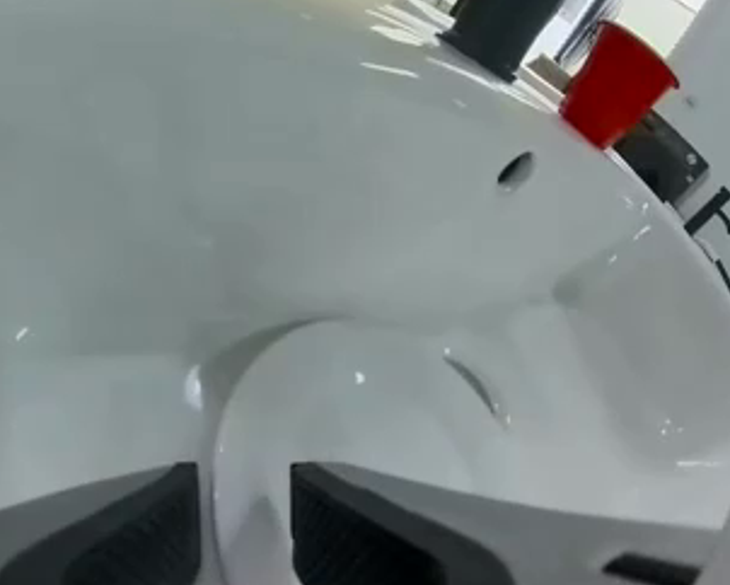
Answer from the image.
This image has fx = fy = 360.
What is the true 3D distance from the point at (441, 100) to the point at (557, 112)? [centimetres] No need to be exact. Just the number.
19
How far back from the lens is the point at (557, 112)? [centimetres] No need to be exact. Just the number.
26
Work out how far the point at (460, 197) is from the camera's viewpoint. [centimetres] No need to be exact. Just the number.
17
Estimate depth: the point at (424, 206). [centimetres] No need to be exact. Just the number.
16
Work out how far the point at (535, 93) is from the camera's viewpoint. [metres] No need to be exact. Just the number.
0.25
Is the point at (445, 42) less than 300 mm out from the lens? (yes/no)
Yes.
